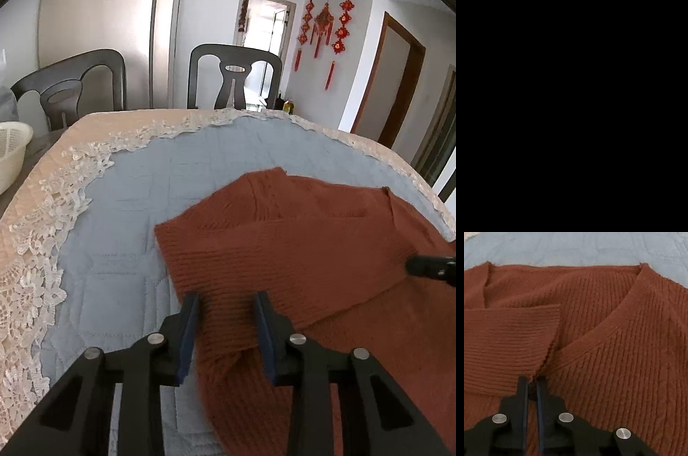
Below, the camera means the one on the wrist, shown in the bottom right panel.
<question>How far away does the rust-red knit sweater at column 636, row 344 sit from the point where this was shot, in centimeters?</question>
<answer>Roughly 13.2 centimeters</answer>
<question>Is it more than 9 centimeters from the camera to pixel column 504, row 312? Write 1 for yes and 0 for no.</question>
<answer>1</answer>
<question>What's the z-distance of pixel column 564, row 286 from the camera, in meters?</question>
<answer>Roughly 0.162 meters</answer>
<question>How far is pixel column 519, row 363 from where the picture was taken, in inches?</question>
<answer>Roughly 5.0 inches</answer>
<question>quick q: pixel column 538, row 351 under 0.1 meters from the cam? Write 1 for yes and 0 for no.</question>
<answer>0</answer>
